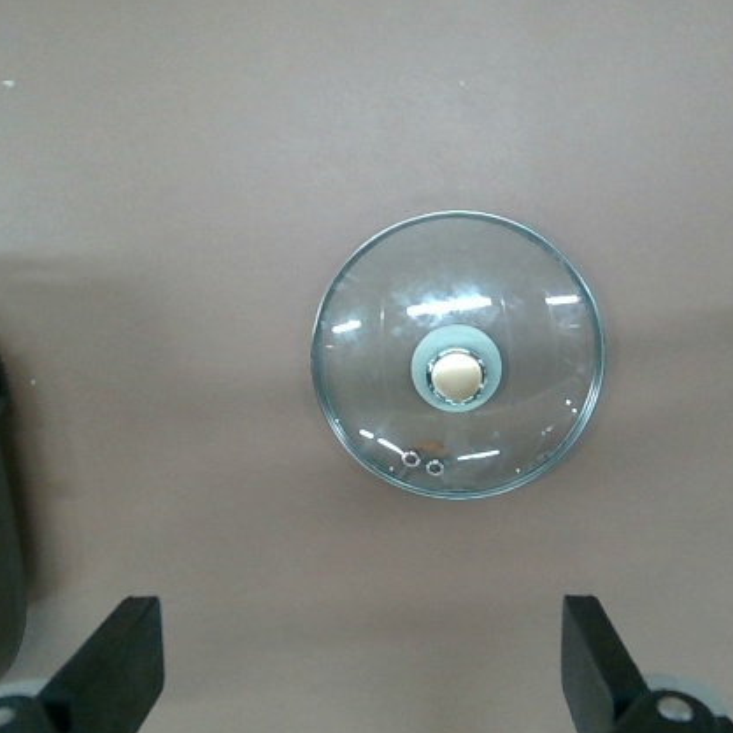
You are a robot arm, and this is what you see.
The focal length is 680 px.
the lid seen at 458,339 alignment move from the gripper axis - 5 cm right, 4 cm up
